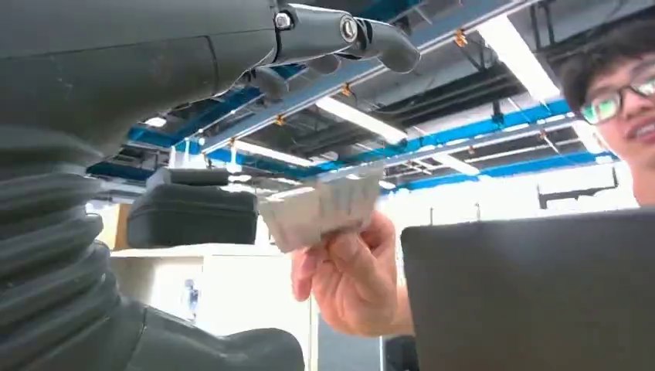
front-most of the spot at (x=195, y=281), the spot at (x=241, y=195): spot at (x=241, y=195)
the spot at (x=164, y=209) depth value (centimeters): 56.9
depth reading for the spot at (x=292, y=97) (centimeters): 291.8
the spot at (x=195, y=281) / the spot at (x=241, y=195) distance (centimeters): 33.3
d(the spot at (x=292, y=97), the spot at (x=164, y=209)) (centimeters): 250.3
